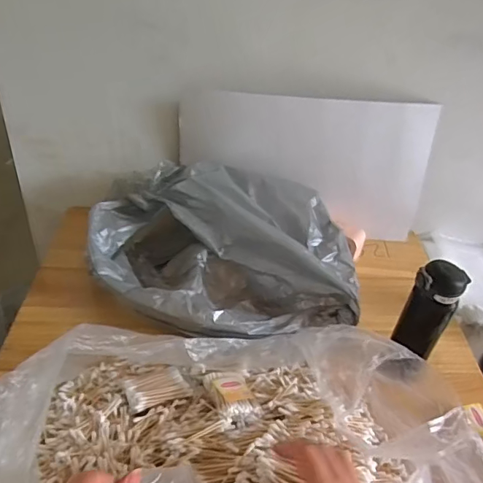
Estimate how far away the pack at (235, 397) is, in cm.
58.1
